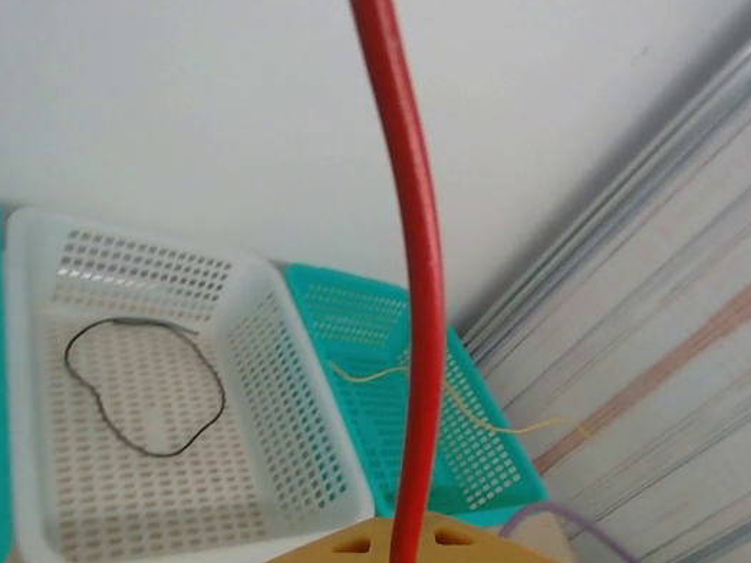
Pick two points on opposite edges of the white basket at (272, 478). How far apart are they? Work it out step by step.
True span ≈ 26.2 cm
Edge pixels: (12, 401), (326, 385)
Span in pixels = √((326 - 12)² + (401 - 385)²) = 314 px
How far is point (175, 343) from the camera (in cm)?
60.9
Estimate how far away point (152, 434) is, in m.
0.52
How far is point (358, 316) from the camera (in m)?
0.77
